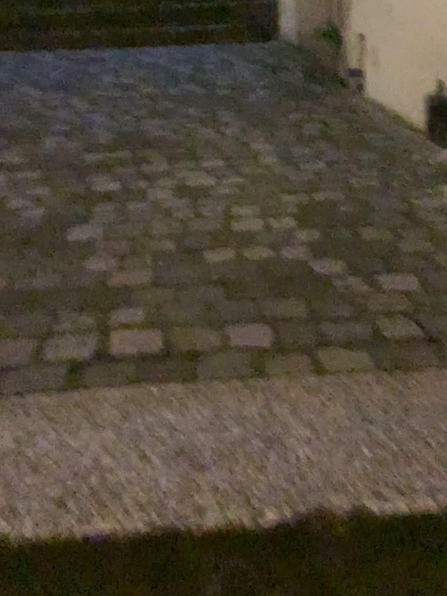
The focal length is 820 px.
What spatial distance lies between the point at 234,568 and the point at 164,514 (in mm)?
108

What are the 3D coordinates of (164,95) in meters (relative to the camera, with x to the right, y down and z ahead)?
(-0.28, -0.98, 3.87)

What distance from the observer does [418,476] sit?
1055mm

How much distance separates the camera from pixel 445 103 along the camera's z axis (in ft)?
8.39

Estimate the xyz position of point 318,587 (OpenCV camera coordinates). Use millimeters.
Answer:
(118, 357, 1041)

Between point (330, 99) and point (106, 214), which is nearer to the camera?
point (106, 214)

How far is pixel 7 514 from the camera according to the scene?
1040 millimetres

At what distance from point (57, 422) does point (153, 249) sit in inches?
28.9

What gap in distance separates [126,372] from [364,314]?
0.47 metres

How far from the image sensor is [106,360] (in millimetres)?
1421

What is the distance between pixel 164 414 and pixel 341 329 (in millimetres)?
393

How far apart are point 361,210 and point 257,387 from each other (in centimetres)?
94

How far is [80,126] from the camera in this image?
3.30 m

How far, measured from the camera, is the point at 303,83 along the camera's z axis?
412 centimetres

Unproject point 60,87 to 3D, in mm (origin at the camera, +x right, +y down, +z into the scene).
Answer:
(-858, -1108, 4233)

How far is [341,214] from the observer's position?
2.11m

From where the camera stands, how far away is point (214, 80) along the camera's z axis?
14.0 ft

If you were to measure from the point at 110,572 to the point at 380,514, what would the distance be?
0.34 meters

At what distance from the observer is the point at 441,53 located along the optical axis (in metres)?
2.56
